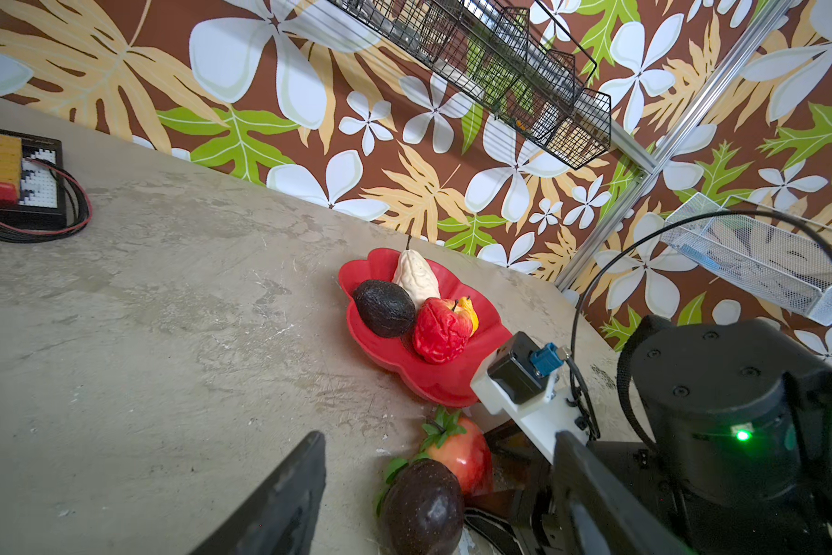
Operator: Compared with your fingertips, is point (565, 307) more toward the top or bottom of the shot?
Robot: Top
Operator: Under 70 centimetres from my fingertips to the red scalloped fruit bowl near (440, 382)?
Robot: Yes
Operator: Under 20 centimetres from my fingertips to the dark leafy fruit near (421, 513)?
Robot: Yes
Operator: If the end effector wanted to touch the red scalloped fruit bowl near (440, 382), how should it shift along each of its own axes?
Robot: 0.4 centimetres to the right; 18.8 centimetres down; 21.8 centimetres forward
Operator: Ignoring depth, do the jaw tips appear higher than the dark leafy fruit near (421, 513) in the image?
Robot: Yes
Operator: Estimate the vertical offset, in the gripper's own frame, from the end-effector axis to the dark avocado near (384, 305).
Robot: 9.9 centimetres down
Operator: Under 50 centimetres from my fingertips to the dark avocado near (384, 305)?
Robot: Yes
